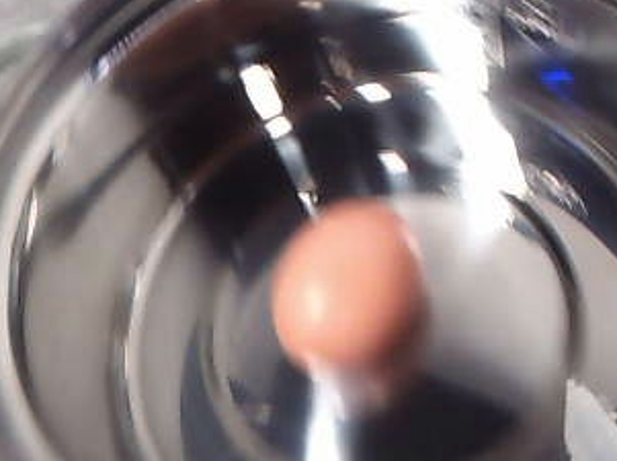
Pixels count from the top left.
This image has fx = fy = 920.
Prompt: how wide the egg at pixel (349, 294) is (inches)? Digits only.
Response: 1.9

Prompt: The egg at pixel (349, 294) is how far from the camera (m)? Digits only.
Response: 0.285

